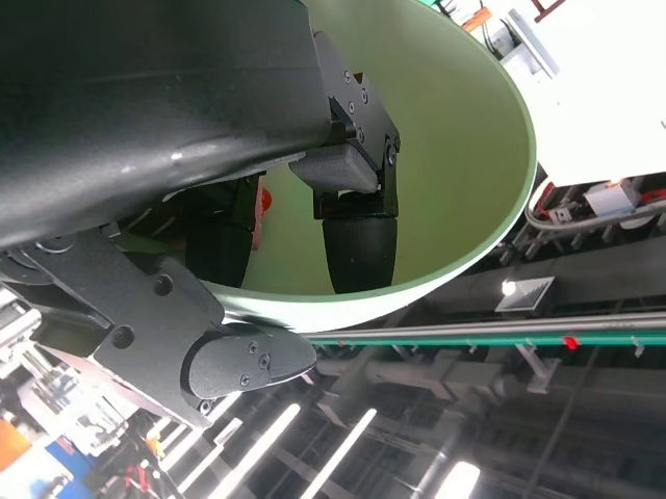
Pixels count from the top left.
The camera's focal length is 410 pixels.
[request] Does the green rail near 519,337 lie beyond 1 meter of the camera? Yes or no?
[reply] Yes
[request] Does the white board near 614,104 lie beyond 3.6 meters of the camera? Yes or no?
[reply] No
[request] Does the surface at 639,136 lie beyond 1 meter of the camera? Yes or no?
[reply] Yes
